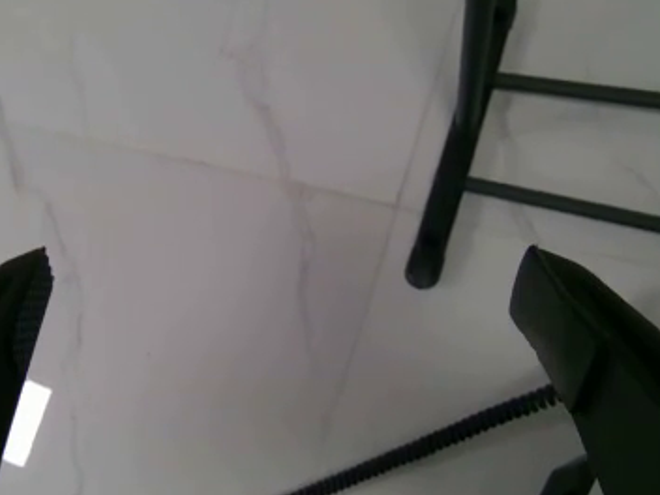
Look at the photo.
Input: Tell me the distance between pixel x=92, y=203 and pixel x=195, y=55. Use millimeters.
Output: Estimated: 266mm.
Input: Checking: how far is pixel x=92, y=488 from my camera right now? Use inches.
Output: The depth is 28.6in.
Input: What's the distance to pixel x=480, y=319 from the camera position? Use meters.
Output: 0.743m or so.
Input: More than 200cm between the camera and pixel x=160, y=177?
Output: no
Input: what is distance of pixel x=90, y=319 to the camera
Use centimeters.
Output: About 79.0cm from the camera.
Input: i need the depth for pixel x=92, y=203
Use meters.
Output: 0.840m, roughly.
